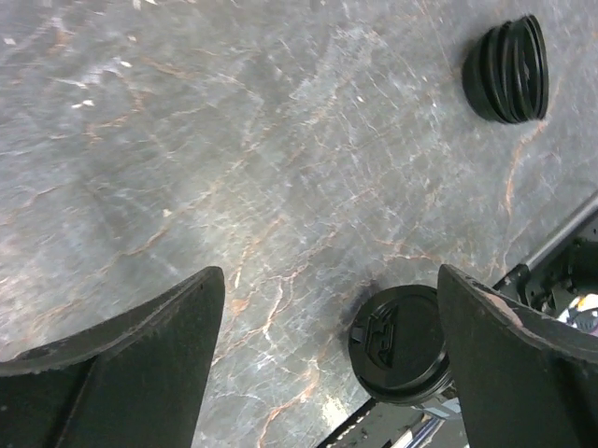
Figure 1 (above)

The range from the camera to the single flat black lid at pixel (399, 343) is 10.9 in.
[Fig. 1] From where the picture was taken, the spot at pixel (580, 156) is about 18.1 in away.
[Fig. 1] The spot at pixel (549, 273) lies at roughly 16.8 in from the camera.
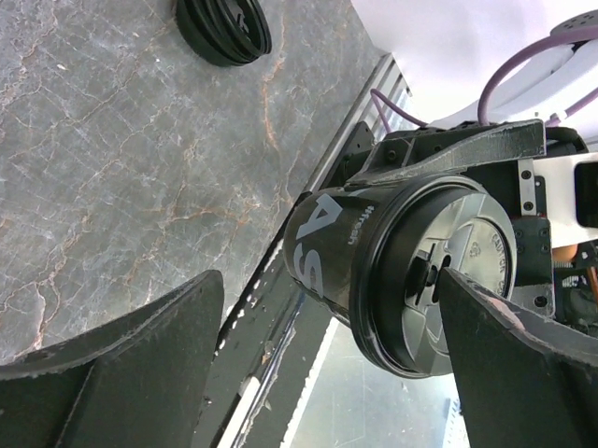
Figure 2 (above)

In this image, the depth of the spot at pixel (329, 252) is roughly 6.7 in.
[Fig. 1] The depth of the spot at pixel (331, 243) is 12.2 in.
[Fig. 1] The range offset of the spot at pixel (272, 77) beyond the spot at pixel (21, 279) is 2.2 in.
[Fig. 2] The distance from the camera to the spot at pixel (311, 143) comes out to 19.7 in.
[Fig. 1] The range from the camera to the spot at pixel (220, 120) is 10.6 in.
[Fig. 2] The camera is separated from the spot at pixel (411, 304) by 5.6 in.
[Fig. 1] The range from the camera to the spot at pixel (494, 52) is 12.9 in.
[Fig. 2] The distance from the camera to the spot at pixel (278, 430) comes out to 15.2 in.
